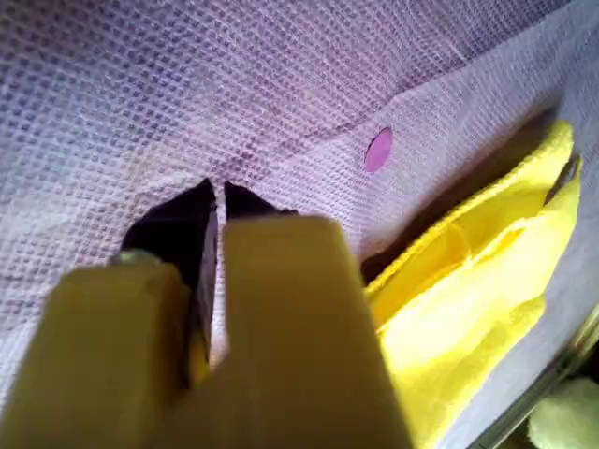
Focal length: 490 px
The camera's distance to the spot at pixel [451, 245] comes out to 0.163 m.
